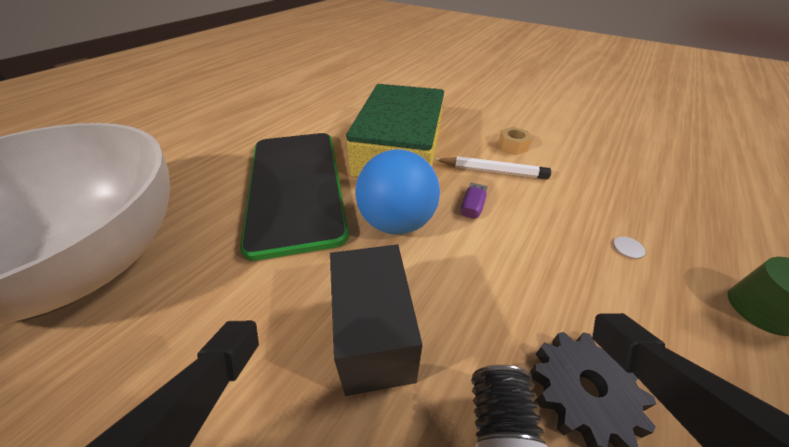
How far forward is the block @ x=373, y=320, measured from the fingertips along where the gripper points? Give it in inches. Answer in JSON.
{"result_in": 1.2}
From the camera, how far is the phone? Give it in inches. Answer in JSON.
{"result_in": 9.6}
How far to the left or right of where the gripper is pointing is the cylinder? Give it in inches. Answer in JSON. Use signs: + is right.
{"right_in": 7.5}
